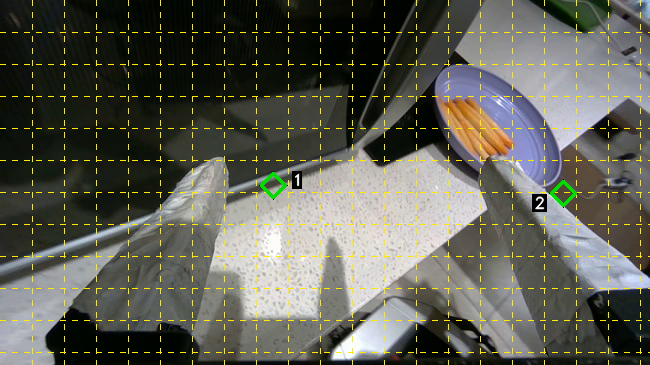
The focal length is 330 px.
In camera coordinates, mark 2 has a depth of 65.4 inches.
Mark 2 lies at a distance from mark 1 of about 73.3 inches.
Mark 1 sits 11.2 inches from the camera.
